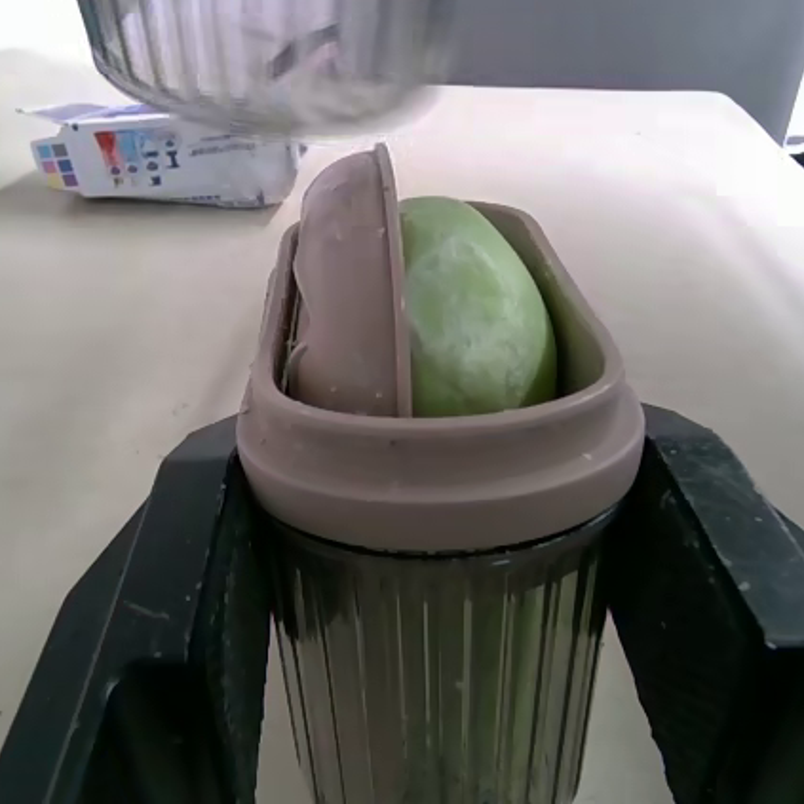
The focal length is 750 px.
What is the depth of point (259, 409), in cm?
7.0
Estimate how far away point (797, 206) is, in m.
0.334
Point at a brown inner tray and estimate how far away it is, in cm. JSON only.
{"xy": [343, 289], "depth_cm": 7.4}
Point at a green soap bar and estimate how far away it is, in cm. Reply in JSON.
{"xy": [474, 310], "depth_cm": 7.2}
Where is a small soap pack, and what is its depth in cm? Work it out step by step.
Position in the image: (166, 151)
Endpoints: (31, 146), (300, 164)
Apparent size = sqrt((300 - 31)**2 + (164 - 146)**2) = 270 px
Real size ~ 13.5 cm
Distance = focal length * real size / apparent size = 750 * 13.5 / 270 = 37.5 cm
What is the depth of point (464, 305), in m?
0.072
